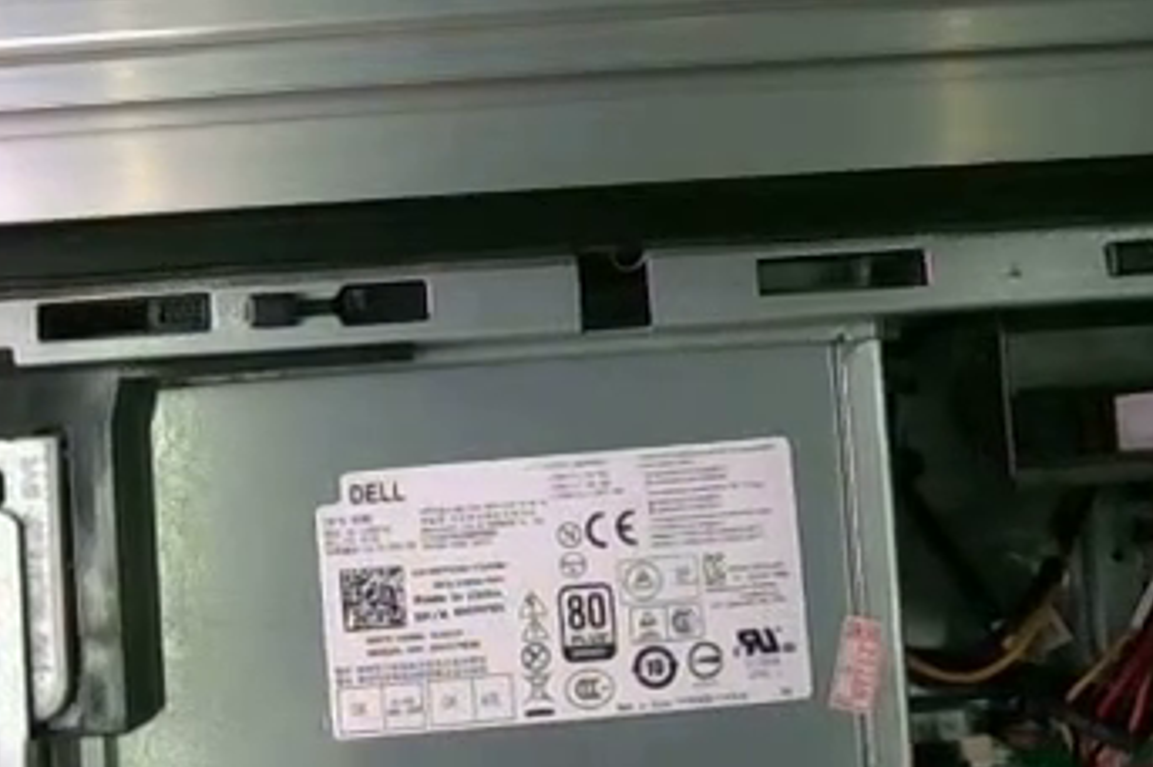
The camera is 37.3cm above the work surface.
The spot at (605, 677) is 15.6cm above the work surface.
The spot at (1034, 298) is 16.6cm above the work surface.
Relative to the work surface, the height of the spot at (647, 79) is 0.0cm.
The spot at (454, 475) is 15.7cm above the work surface.
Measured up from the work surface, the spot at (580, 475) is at 15.7cm.
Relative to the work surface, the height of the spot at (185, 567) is 15.7cm.
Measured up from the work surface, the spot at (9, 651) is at 17.1cm.
